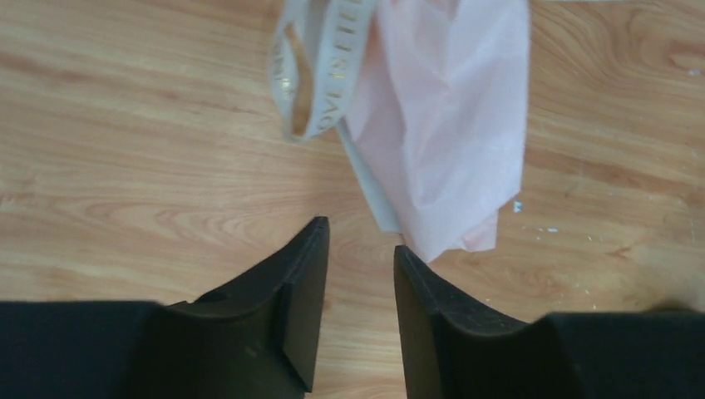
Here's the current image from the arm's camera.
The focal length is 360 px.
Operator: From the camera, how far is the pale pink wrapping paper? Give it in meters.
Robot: 0.194 m
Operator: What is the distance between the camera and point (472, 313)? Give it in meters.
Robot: 0.076 m
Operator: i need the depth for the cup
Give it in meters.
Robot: Not visible
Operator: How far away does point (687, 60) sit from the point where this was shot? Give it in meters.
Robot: 0.258 m
